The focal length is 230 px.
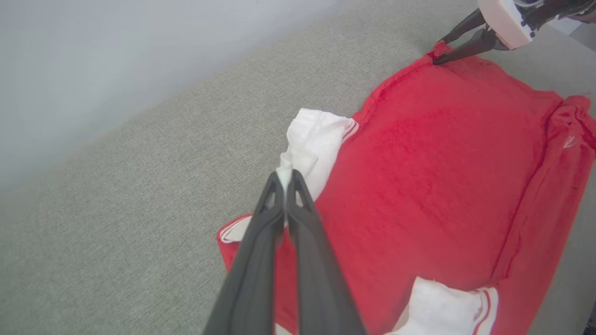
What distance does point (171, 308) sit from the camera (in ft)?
0.614

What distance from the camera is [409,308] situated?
17.4cm

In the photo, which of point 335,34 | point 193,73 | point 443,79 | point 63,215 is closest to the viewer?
point 63,215

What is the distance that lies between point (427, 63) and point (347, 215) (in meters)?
0.258

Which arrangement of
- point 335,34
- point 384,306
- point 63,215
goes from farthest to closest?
point 335,34 → point 63,215 → point 384,306

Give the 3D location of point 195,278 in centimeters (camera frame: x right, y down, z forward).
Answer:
(-9.0, 10.4, 19.8)

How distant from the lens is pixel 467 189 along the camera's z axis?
0.238 metres

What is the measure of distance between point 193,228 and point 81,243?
11.4cm

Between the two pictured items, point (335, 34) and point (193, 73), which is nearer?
point (335, 34)

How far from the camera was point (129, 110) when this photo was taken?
18.11 inches

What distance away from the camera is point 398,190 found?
0.234 meters

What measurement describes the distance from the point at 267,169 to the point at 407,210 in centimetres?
14.8

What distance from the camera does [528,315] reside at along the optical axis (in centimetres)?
18.2

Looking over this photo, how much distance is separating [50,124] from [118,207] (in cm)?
31.7

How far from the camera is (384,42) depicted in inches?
13.99

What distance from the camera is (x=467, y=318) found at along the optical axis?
17.1 cm

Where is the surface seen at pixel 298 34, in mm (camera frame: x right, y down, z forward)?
(0, -210, 381)

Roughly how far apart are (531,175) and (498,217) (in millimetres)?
78

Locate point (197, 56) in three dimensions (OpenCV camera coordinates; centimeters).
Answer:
(-21.0, -21.6, 47.3)

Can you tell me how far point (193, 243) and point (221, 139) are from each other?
117 mm

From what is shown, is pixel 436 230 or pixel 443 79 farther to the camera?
pixel 443 79

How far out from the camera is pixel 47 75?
1.099 feet
